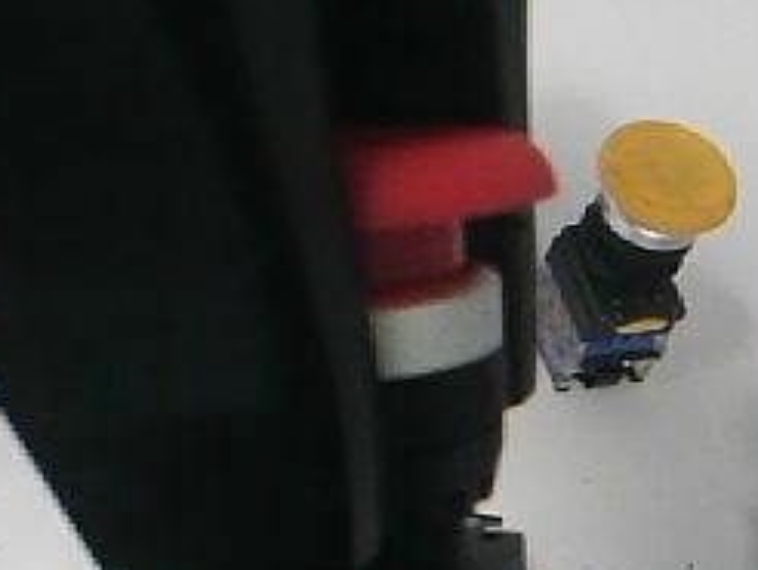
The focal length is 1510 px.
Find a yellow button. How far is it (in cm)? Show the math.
Pixel: (670, 177)
Edges: (602, 178), (734, 178)
Apparent size = 734 − 602 = 132 px
Physical size ≈ 3.5 cm
Depth = focal length × physical size ÷ apparent size = 1510 × 3.5 ÷ 132 = 40.0 cm
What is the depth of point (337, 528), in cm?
11.3
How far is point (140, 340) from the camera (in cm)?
9.6
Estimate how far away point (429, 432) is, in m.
0.122
